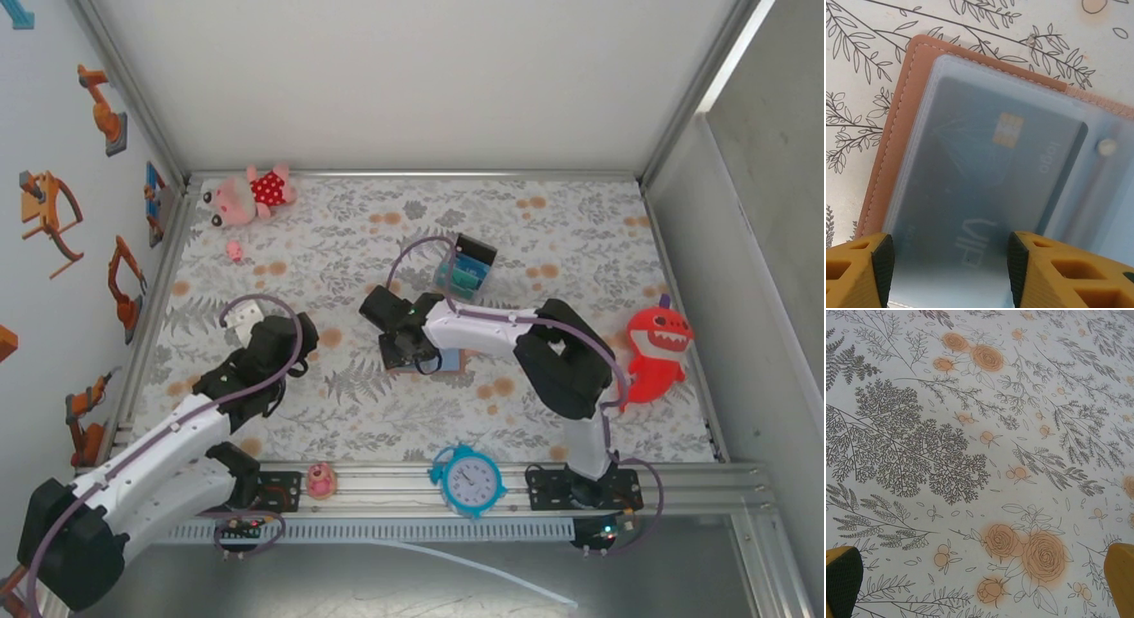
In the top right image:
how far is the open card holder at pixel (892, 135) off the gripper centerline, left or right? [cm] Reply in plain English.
I'd say 2.2cm left.
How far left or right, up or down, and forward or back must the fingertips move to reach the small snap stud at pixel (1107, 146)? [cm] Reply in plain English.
Estimate: 5.5cm right, 3.5cm up and 1.2cm forward.
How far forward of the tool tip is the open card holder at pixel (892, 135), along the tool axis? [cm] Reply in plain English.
Looks like 2.2cm.
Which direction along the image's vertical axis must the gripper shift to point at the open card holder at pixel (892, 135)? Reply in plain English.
Head up to aim at the open card holder at pixel (892, 135).
